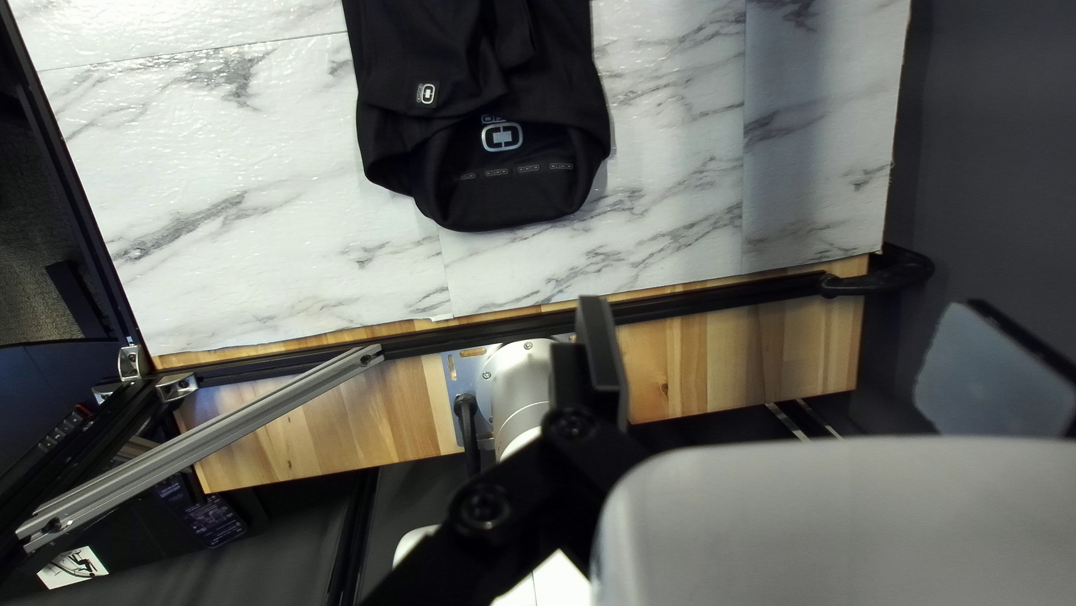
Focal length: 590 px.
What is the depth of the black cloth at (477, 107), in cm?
51.1
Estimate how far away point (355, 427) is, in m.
0.659
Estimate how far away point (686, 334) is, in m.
0.649
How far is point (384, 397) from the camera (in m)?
0.646
